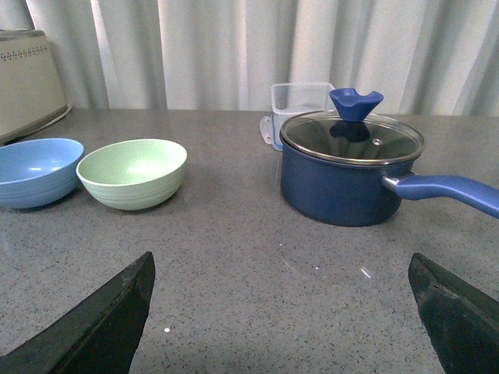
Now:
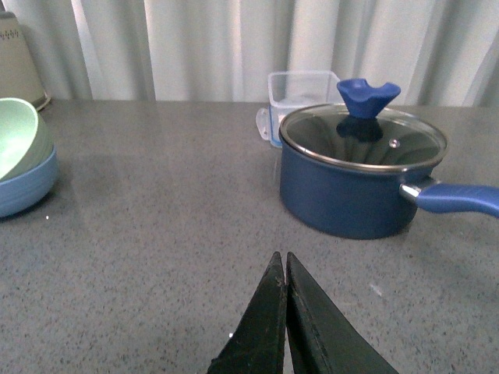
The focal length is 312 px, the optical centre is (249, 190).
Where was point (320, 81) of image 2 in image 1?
[319, 91]
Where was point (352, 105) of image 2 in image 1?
[342, 110]
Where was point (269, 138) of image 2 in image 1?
[271, 142]
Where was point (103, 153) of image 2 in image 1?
hidden
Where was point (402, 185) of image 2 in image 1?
[384, 177]
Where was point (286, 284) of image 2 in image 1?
on the gripper
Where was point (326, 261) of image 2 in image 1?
[320, 243]
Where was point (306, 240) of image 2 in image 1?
[302, 226]
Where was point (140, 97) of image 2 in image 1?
[153, 106]
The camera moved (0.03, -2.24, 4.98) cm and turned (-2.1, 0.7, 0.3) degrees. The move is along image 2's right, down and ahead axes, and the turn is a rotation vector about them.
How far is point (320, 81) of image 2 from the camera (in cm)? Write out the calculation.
Match in image 1: (319, 91)
Lens distortion: small
Without the rotation = (319, 91) rotated by (2.1, -0.7, -0.3) degrees = (315, 78)
Parallax in x = 315 - 320 = -5 px, too small to triangulate
Depth ~ 67.2 cm
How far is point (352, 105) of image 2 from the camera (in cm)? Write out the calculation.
Match in image 1: (342, 110)
Lens distortion: small
Without the rotation = (342, 110) rotated by (2.1, -0.7, -0.3) degrees = (338, 98)
Parallax in x = 338 - 352 = -14 px
Pixels from centre = 338 - 249 = 89 px
Depth = (focal length * move right - pixels from centre * move ahead) / parallax = (312 * 0.03 - 89 * 4.98) / (-14) = (9.36 - 443.22) / (-14) = -433.86 / (-14) = 31.0 cm
